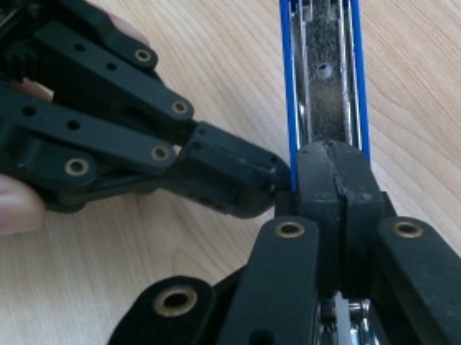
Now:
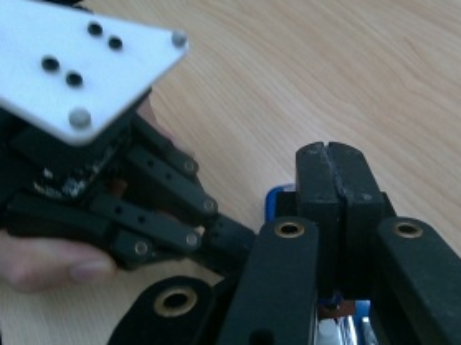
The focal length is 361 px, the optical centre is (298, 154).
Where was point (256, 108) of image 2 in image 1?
[266, 105]
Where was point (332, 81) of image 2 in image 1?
[379, 70]
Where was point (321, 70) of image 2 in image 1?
[362, 50]
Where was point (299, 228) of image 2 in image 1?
on the gripper
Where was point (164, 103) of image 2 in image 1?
hidden
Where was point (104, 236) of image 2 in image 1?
moved
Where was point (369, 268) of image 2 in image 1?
on the gripper
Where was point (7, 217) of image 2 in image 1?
out of view
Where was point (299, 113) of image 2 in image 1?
hidden
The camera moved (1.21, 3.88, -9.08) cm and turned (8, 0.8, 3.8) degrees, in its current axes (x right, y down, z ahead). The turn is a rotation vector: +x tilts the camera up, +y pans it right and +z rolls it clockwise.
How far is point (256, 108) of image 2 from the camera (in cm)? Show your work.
Match in image 1: (266, 105)
Lens distortion: small
Without the rotation = (266, 105) rotated by (-8, -0.8, -3.8) degrees = (260, 158)
Disparity in y = 158 - 108 = 50 px
Pixels from centre = 158 - 154 = 4 px
Depth = (focal length * move down - pixels from centre * move ahead) / disparity = (361 * 3.88 - 4 * (-9.08)) / 50 = (1400.68 - (-36.32)) / 50 = 1437 / 50 = 28.7 cm
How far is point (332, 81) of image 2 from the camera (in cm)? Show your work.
Match in image 1: (379, 70)
Lens distortion: small
Without the rotation = (379, 70) rotated by (-8, -0.8, -3.8) degrees = (368, 117)
Disparity in x = 368 - 332 = 36 px
Pixels from centre = 368 - 298 = 70 px
Depth = (focal length * move right - pixels from centre * move ahead) / disparity = (361 * 1.21 - 70 * (-9.08)) / 36 = (436.81 - (-635.6)) / 36 = 1072.41 / 36 = 29.8 cm
